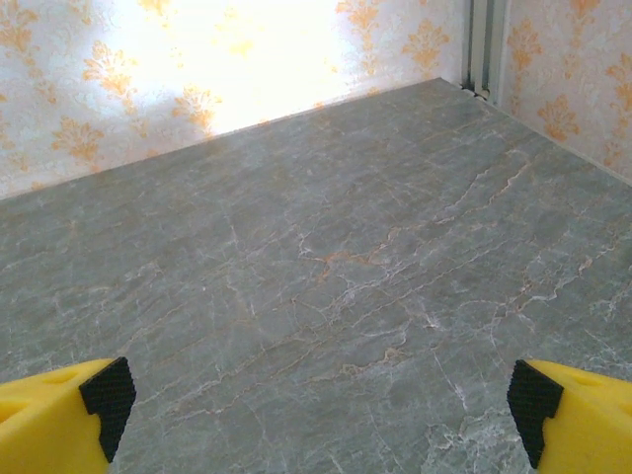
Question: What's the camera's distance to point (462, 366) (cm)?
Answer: 18.5 cm

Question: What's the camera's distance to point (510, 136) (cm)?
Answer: 34.0 cm

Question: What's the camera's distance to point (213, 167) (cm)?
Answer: 40.1 cm

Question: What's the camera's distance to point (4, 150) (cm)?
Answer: 43.2 cm

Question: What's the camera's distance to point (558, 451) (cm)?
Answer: 7.7 cm

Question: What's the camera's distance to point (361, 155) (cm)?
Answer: 36.2 cm

